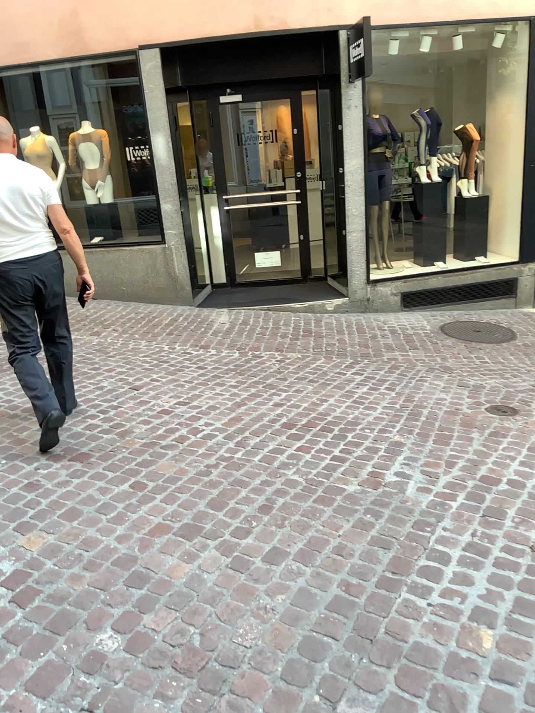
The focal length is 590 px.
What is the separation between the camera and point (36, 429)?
131 inches

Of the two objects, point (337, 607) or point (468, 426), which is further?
point (468, 426)

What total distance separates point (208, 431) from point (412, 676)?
1851 mm

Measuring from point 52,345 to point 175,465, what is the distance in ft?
3.35

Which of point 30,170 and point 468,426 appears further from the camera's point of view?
point 468,426

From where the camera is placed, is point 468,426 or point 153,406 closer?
point 468,426

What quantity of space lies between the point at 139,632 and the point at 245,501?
81 centimetres

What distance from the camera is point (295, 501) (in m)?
2.64

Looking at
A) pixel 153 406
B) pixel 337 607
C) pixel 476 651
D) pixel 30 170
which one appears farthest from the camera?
pixel 153 406

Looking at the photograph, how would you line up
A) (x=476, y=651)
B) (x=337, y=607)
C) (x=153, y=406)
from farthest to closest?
(x=153, y=406) → (x=337, y=607) → (x=476, y=651)

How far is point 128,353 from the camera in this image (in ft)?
15.7

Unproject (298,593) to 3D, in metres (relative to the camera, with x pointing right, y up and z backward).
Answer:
(0.10, -0.84, -2.08)

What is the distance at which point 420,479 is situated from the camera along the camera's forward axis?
2826 mm

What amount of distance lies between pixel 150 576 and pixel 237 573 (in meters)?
0.32

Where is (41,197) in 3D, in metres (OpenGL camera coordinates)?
(-1.16, 0.80, -3.03)

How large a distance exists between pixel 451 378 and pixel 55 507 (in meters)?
2.89

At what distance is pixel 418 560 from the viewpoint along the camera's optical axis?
2234 mm

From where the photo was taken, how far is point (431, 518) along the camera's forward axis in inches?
98.3

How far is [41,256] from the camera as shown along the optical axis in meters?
3.10

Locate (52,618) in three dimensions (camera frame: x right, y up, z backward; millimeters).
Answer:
(-734, -898, -2016)

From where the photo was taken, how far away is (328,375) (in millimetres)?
4355

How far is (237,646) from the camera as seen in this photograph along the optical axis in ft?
6.16

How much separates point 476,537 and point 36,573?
5.60 feet
